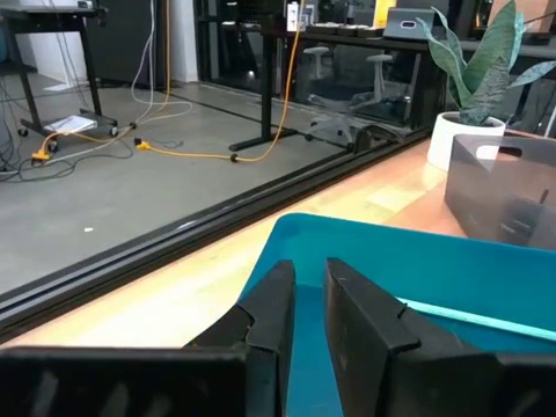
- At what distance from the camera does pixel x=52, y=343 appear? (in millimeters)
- 268 mm
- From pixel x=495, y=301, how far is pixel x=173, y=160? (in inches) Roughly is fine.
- 109 in
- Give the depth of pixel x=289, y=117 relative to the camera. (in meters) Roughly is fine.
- 3.88 m
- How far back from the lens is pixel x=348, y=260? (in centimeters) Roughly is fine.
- 32 cm
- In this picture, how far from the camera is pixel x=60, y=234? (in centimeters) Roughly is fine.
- 193 cm
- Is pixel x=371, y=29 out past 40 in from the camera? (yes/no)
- yes
